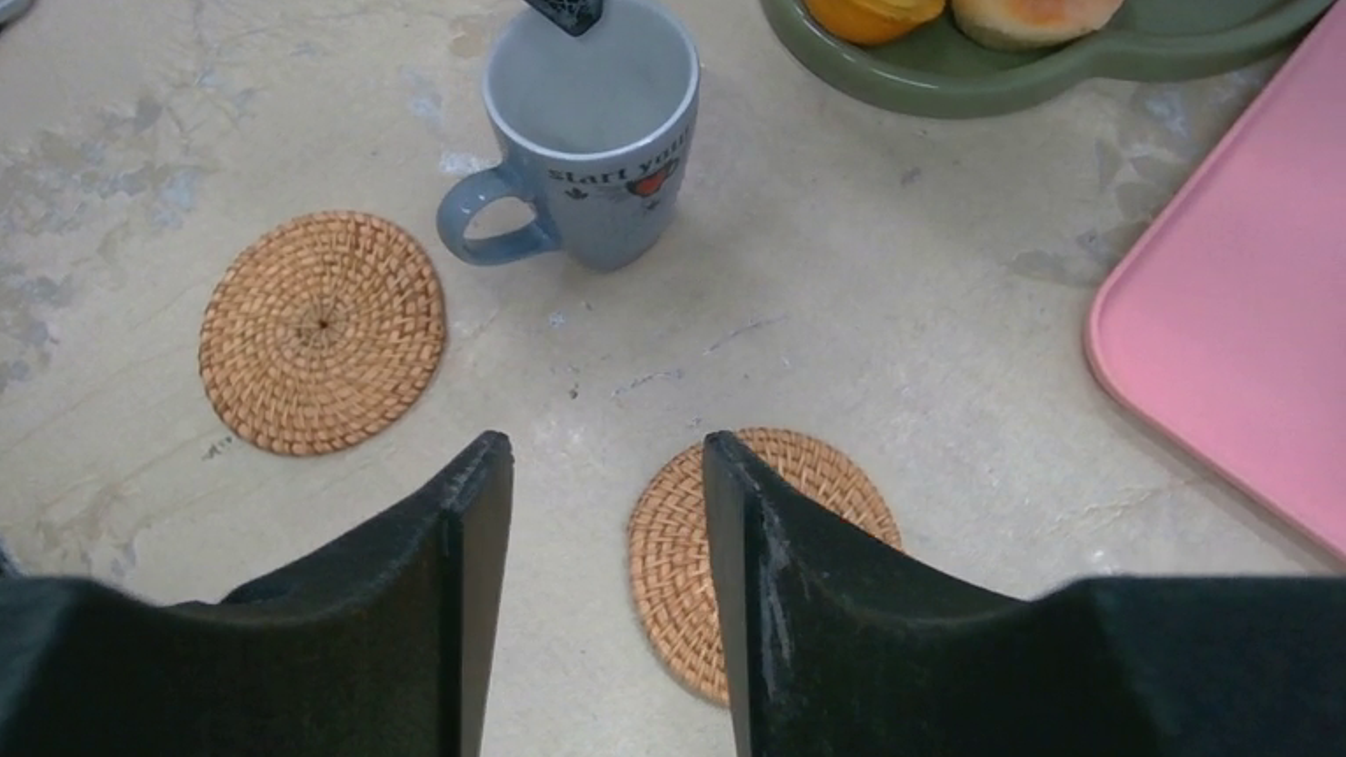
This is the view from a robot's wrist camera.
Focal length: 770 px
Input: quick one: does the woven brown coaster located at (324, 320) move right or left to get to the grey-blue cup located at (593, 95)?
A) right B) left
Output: A
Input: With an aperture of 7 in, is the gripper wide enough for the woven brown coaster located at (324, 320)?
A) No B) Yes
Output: B
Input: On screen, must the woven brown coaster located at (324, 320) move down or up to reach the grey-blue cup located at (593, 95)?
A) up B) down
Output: A
